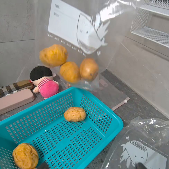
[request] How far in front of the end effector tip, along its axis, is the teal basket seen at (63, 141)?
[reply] Close to 0.265 m.
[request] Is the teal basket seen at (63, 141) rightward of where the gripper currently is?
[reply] Nope
